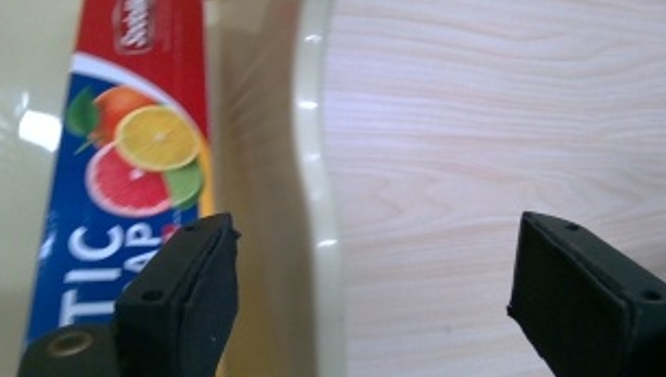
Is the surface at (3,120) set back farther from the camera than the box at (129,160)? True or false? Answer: true
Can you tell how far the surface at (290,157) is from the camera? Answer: 157mm
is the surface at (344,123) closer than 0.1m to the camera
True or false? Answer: false
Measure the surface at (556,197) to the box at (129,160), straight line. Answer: 330mm
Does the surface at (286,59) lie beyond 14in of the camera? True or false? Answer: false
